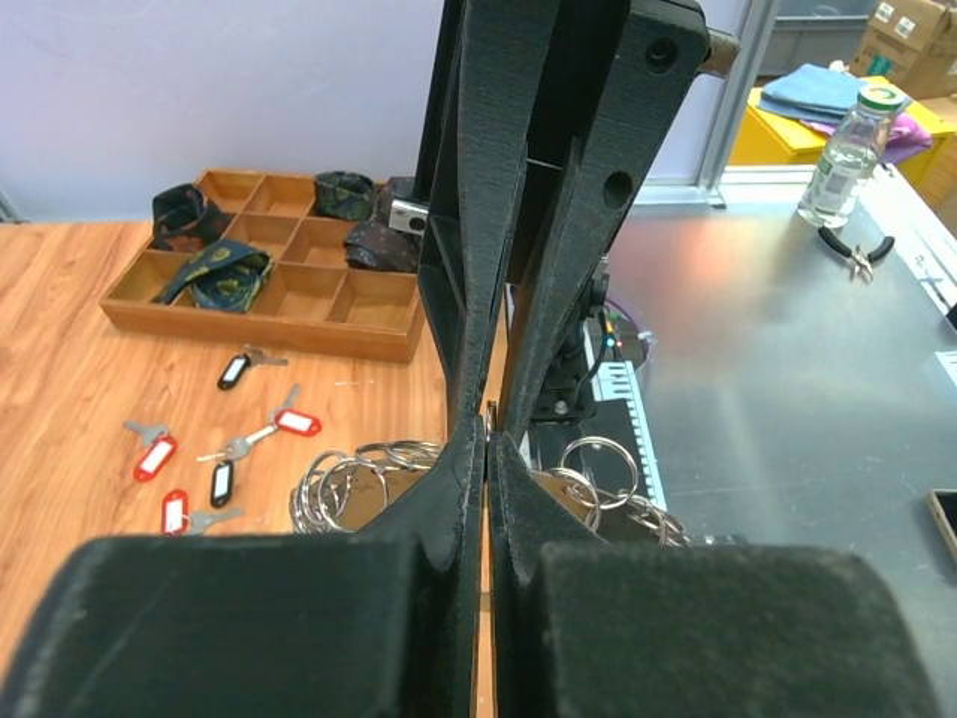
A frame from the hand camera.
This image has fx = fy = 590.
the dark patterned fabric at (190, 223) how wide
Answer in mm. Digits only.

82

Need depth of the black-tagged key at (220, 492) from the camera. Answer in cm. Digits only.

53

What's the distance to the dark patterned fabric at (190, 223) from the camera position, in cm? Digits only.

67

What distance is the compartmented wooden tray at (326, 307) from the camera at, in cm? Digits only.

68

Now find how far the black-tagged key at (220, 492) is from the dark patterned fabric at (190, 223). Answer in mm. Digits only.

326

